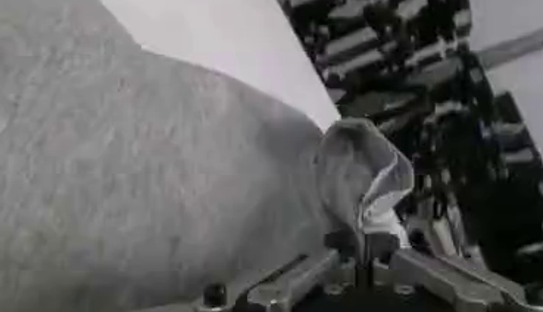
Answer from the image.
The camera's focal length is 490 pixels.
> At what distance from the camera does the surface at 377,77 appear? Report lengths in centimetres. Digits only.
154.5
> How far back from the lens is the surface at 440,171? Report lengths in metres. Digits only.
1.577
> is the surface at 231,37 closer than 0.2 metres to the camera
no
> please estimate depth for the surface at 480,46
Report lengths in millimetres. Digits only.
1825
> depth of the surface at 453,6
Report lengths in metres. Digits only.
1.189
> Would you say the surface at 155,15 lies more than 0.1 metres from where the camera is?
yes
